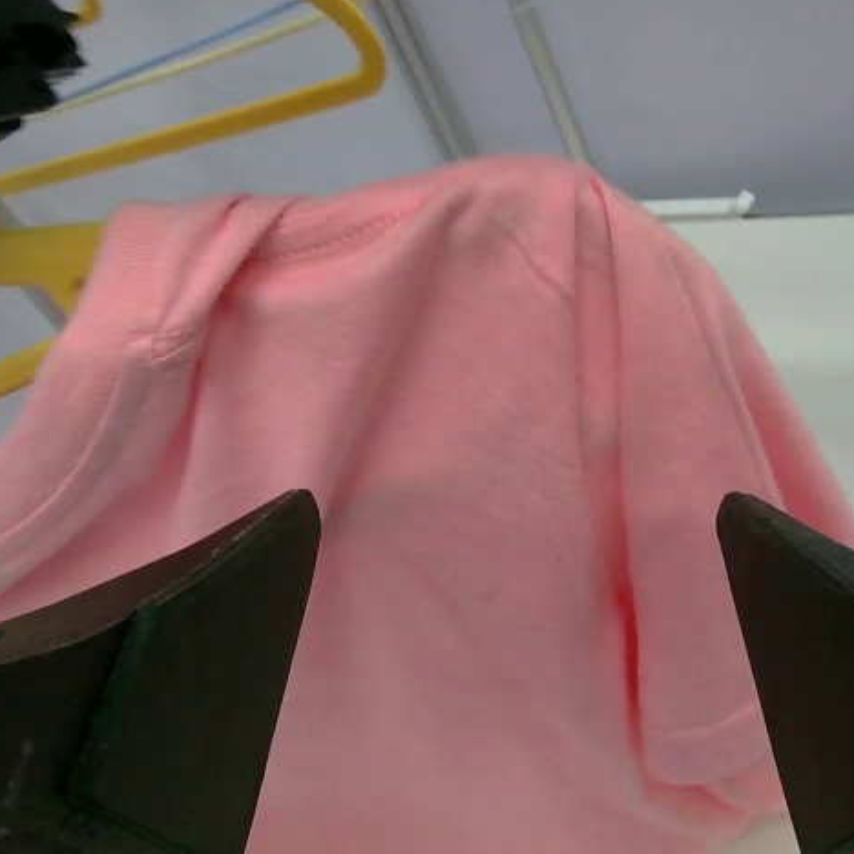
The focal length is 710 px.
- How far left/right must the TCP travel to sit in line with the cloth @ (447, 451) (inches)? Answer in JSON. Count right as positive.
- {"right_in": -0.7}
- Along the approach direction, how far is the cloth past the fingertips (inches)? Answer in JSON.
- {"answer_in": 0.8}
